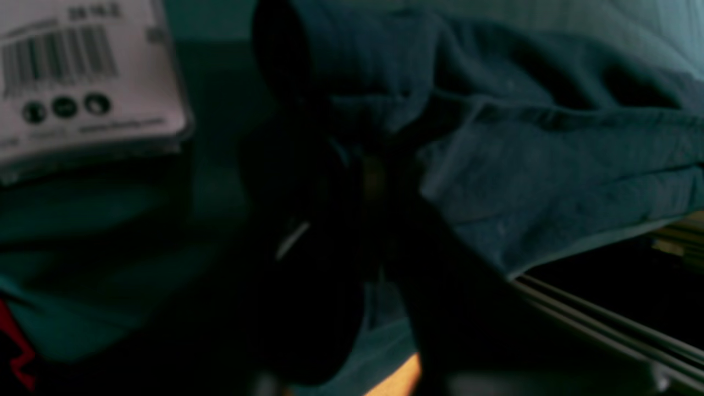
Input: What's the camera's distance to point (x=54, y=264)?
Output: 72 mm
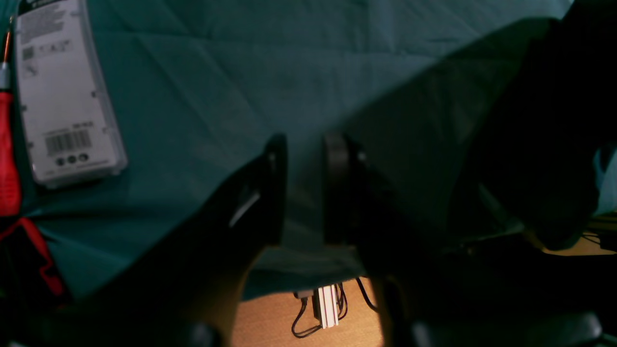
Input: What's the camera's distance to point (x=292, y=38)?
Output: 202 mm
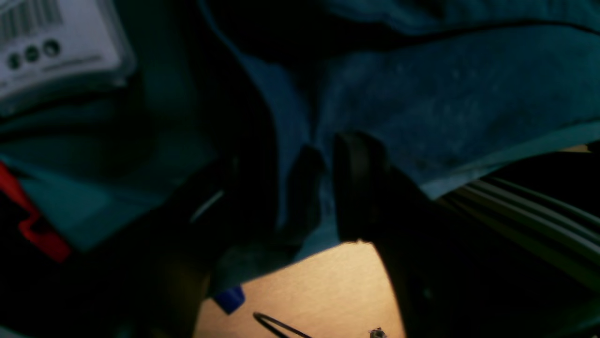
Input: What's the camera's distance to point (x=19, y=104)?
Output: 78 mm
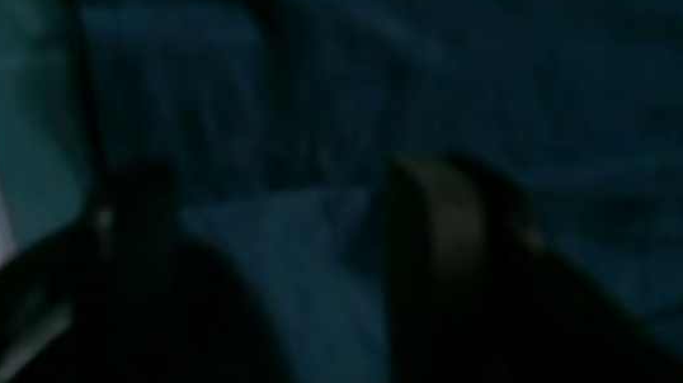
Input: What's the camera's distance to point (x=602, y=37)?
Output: 206 mm
